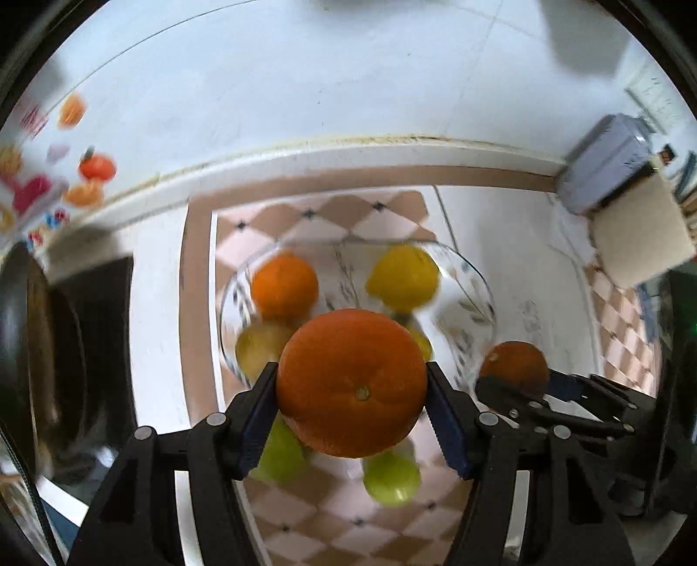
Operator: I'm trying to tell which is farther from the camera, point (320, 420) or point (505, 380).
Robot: Point (505, 380)
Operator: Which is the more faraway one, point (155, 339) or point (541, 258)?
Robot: Point (541, 258)
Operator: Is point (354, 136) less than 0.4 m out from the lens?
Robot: Yes
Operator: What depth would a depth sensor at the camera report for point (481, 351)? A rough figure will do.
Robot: 0.25 m
